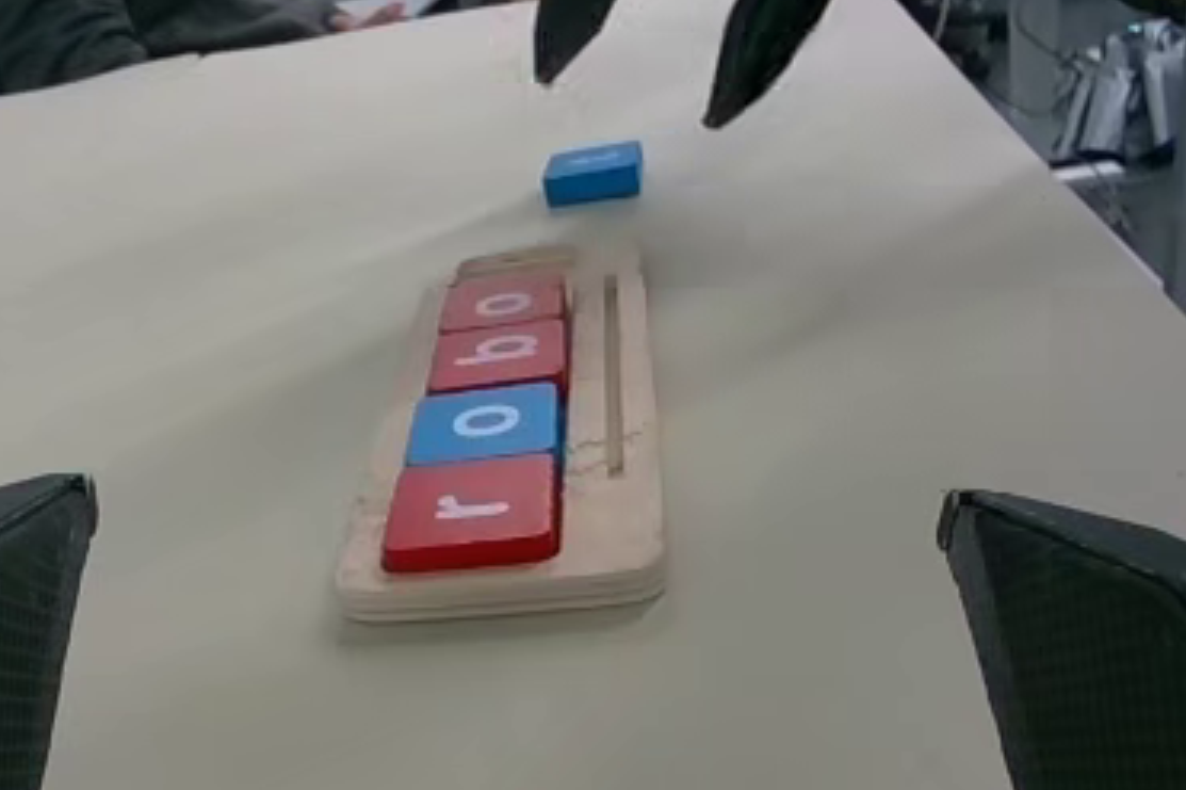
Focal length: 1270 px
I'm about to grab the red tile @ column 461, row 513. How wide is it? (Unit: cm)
~3.1 cm.
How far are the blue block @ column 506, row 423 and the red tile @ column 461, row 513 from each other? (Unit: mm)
~32 mm.
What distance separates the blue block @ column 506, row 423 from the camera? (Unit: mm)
~251 mm.
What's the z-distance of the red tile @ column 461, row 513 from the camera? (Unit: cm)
~22.5 cm.
